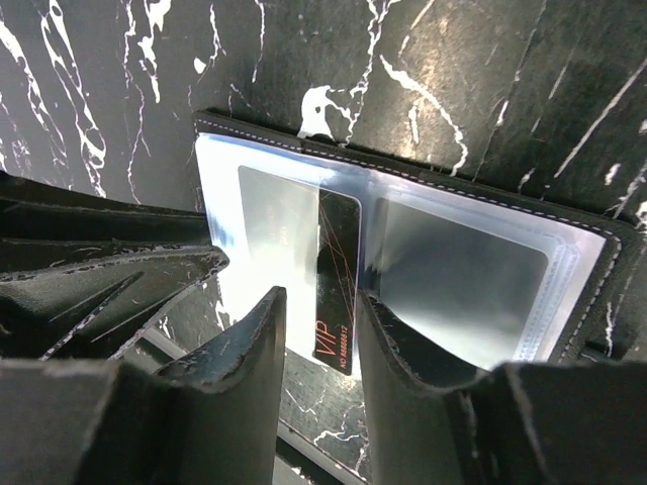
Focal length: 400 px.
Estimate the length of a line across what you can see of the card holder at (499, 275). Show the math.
Physical size ≈ 15.1 cm
Edges: (210, 226), (612, 327)
Size in pixels = √((612 − 210)² + (327 − 226)²) = 414 px
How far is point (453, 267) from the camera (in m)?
0.123
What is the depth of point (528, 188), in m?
0.107
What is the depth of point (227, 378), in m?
0.068
